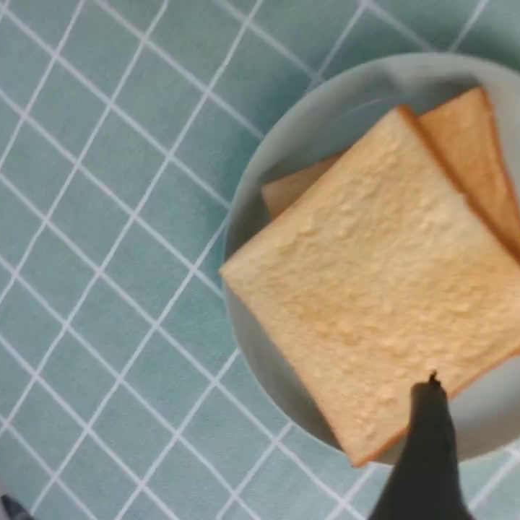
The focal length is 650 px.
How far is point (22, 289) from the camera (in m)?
0.41
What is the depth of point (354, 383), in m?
0.29
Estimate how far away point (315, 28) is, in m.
0.33
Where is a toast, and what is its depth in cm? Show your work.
Location: (386, 289)
Endpoints: (315, 183), (461, 388)
Span in the image = sqrt((461 - 315)^2 + (388 - 183)^2) = 252 px
Real span: about 10.8 cm
Distance from the camera = focal length * real span / span in the image = 650 * 10.8 / 252 = 27.9 cm
